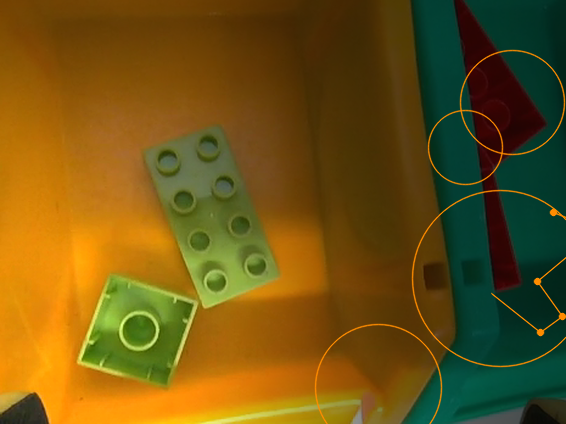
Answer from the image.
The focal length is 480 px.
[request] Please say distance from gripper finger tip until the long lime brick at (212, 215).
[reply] Around 100 mm to the long lime brick at (212, 215).
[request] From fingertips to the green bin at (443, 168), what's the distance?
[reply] It's 76 mm.
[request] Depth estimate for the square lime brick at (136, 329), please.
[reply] 164 mm from the camera.
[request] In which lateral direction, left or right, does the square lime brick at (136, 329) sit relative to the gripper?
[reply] Left, as far as I can tell.
